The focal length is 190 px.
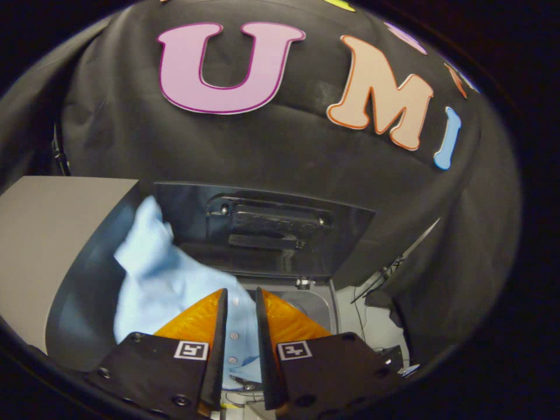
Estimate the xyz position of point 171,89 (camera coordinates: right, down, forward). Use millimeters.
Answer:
(-221, -316, 291)

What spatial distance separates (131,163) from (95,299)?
45.9 centimetres

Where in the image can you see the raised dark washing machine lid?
[271,230]

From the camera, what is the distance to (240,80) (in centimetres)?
29.8

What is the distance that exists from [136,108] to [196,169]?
0.259 metres

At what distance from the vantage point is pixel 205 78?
0.286 metres

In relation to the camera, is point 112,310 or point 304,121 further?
point 304,121

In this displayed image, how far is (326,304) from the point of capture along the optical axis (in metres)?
0.367

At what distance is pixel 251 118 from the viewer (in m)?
0.366

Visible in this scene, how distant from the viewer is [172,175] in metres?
0.454

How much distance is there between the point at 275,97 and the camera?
329 mm

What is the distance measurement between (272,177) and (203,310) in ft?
1.368

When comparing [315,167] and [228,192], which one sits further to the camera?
[315,167]

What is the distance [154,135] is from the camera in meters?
0.367

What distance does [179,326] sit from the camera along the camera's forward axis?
73 millimetres

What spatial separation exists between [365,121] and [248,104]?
0.838 ft

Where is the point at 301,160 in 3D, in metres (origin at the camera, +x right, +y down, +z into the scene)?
(0.056, -0.137, 0.447)

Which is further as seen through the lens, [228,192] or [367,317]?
[367,317]
